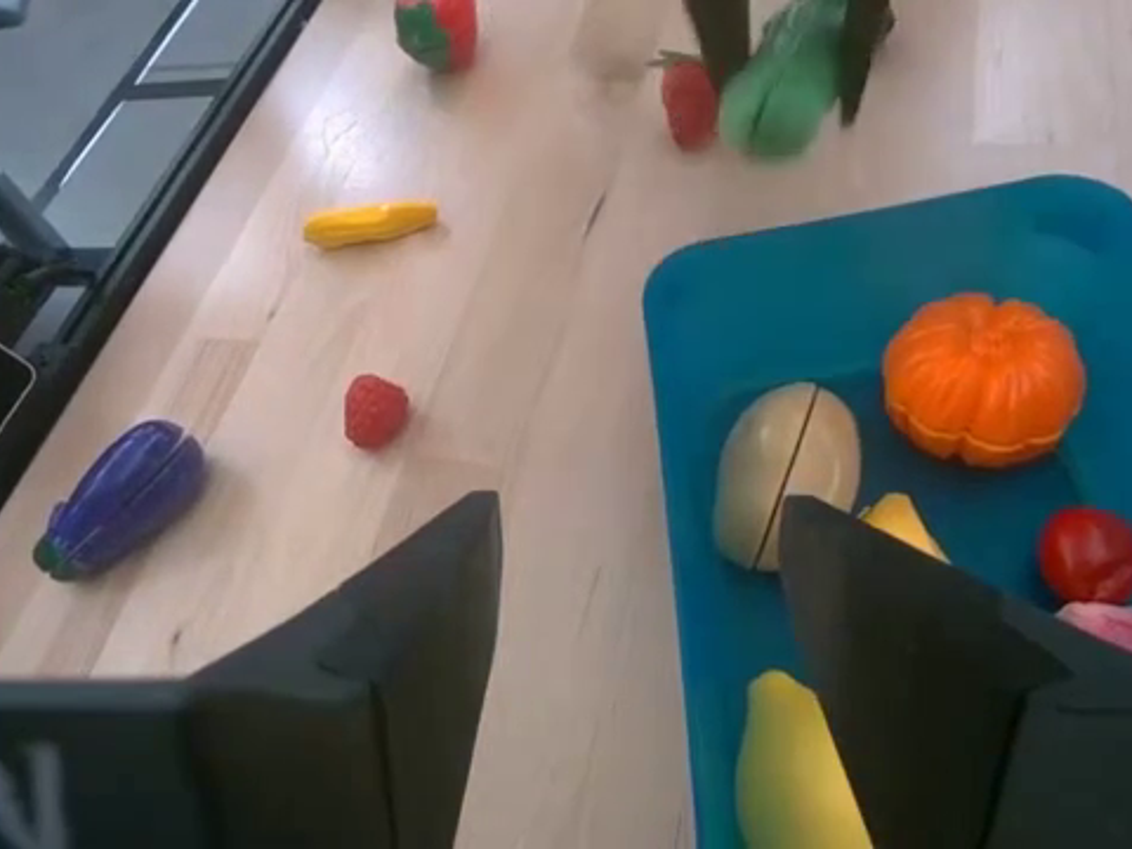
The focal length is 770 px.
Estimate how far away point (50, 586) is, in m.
0.314
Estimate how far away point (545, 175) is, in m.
0.359
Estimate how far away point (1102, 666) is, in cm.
6.2
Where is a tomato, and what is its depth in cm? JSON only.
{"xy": [1088, 555], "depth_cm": 20.2}
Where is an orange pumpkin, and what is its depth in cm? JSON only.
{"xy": [982, 376], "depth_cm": 21.0}
